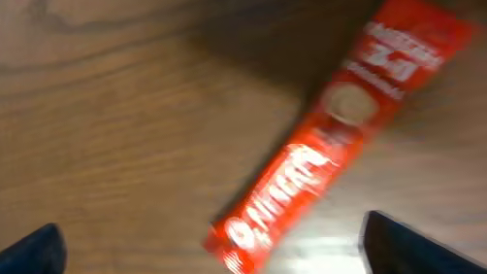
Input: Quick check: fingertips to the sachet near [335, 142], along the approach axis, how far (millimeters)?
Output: 62
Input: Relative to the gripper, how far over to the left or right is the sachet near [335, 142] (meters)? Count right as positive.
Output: +0.062
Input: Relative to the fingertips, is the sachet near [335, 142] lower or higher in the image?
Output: higher
